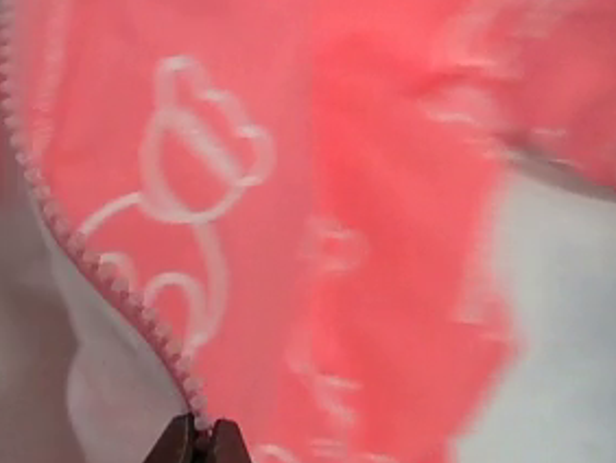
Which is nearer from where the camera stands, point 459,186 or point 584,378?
point 459,186

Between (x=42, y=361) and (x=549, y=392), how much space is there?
328 millimetres

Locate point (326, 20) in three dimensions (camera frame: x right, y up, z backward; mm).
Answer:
(5, 68, -291)

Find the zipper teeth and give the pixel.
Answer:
(92, 252)

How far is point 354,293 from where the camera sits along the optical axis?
30.6cm

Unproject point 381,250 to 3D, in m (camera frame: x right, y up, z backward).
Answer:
(0.026, -0.007, -0.310)

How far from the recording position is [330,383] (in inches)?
11.69

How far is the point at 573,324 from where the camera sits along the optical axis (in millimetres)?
506

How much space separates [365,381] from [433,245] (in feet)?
0.183

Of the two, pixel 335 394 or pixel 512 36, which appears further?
pixel 512 36

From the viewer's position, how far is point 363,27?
30.2 cm

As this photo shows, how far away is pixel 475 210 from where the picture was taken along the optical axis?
1.088 feet

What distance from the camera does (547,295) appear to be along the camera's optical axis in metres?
0.479

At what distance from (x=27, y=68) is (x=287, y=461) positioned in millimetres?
144

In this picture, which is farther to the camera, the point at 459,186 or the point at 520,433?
the point at 520,433

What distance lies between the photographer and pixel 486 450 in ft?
1.459

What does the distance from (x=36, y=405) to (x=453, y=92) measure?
0.608 ft

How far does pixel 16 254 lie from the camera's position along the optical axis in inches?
9.50
